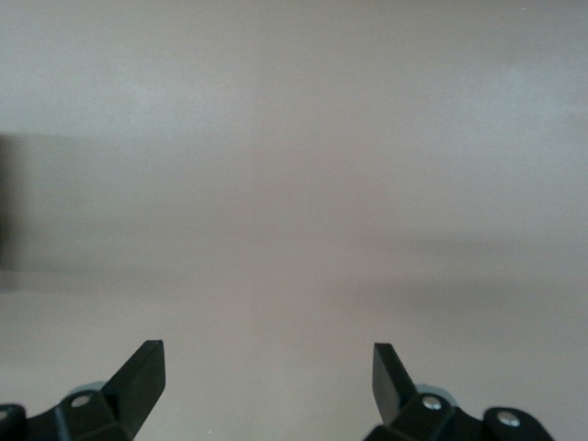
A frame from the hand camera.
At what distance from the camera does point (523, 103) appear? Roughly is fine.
I'd estimate 502 millimeters.
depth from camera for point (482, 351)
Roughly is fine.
Depth: 572 millimeters.
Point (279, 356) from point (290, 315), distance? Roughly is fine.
I get 74 millimeters.
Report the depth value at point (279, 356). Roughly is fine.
Roughly 585 millimeters from the viewpoint.
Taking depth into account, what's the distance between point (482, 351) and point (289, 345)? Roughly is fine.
Straight line: 313 millimeters.
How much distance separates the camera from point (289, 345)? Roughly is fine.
Its depth is about 581 millimeters.
